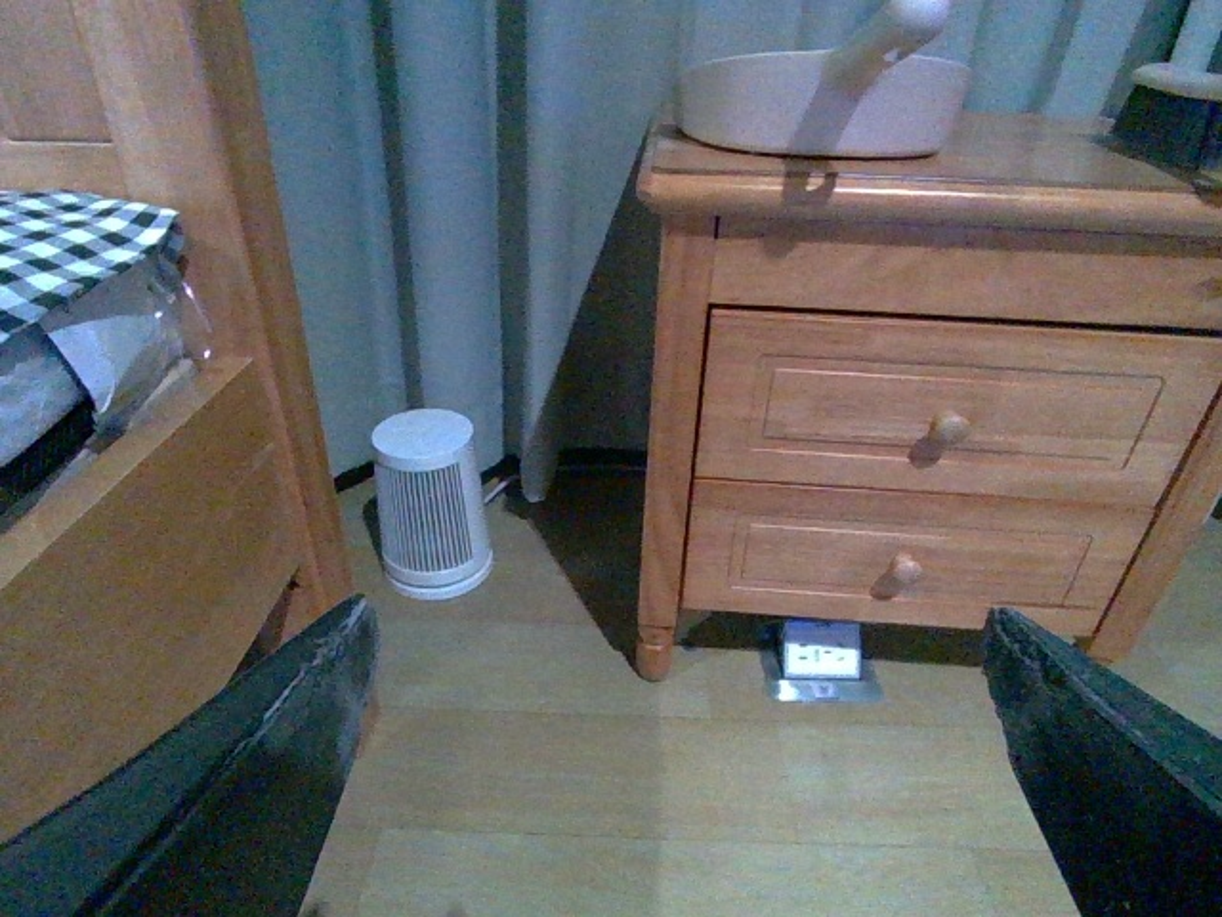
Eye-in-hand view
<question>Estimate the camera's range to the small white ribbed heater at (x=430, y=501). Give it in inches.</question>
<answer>About 32.0 in from the camera.</answer>
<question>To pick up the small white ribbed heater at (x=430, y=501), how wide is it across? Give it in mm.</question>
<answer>Best guess: 116 mm.</answer>
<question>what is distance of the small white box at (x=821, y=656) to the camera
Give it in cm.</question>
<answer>About 76.9 cm.</answer>
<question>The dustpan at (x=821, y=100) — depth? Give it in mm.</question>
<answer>523 mm.</answer>
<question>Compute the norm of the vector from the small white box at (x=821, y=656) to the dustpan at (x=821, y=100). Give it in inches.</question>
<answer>approx 20.2 in</answer>
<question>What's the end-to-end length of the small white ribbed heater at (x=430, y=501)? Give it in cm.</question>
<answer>It comes to about 21.4 cm.</answer>
